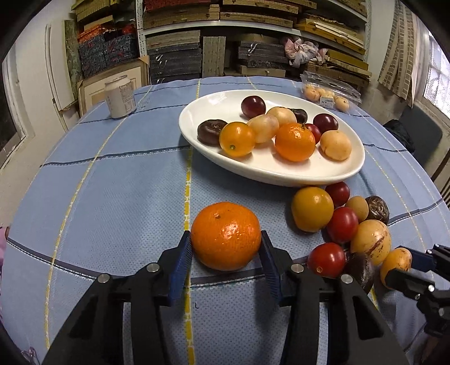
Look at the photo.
Question: Is the mandarin narrow enough to fit between fingers that open to 2.5 cm? True or false?
Answer: False

Question: Please state how far the blue cloth at (112, 196) has to travel left/right, up/down and forward/back, in directions relative to the camera, to get to the white plate at (281, 174). Answer in centimeters.
Answer: right by 16.8, up by 1.9, back by 3.3

Question: Reply with right or left: which side of the blue cloth at (112, 196) is the mandarin on in the image?
Answer: right

Question: Which vertical direction in the frame gets the mandarin over to the white plate at (281, 174)?
Answer: up

Question: The blue cloth at (112, 196) is fixed. To meet it, should the mandarin go farther from the camera or closer to the camera? Reply with one of those two words.
Answer: farther

